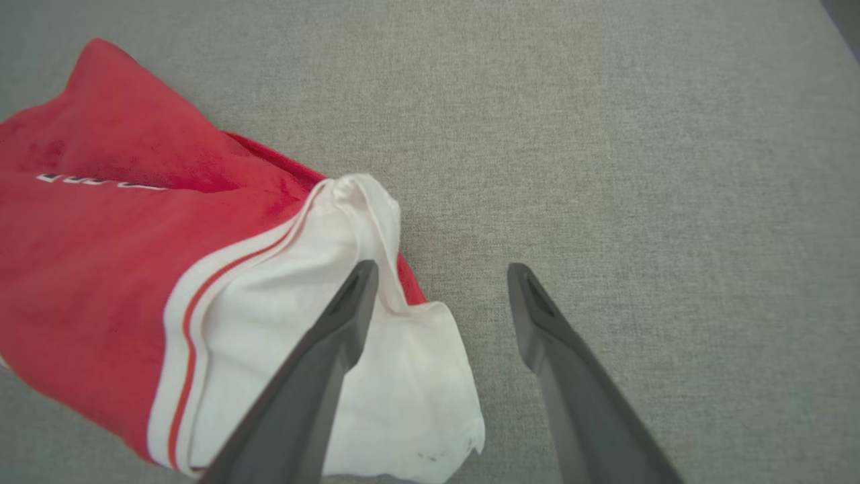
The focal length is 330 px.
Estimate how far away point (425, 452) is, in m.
0.123
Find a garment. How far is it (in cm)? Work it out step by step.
Location: (183, 243)
Opposite edges: (152, 459), (302, 166)
Apparent size = √((302 − 152)² + (459 − 166)²) = 329 px
Actual size ≈ 13.7 cm
Distance = focal length × actual size / apparent size = 330 × 13.7 / 329 = 13.7 cm
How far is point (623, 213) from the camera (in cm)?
15.6
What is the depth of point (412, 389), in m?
0.125
